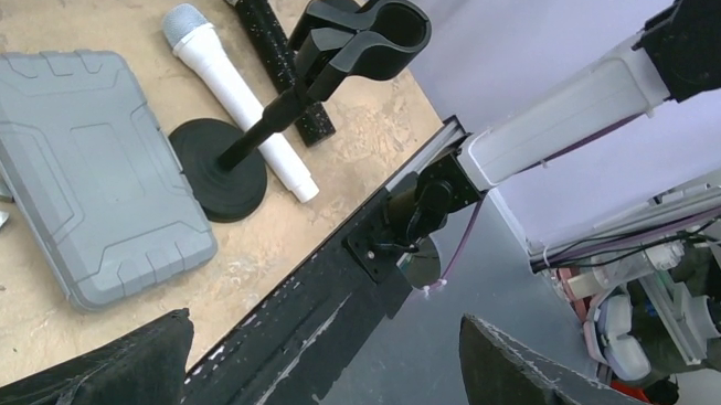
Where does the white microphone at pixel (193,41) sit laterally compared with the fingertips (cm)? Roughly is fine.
Left 15 cm
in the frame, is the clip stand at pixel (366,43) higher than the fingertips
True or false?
True
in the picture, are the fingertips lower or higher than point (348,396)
Higher
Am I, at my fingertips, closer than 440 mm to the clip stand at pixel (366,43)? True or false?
True
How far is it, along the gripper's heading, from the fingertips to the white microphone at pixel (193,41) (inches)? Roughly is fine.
Roughly 15 in
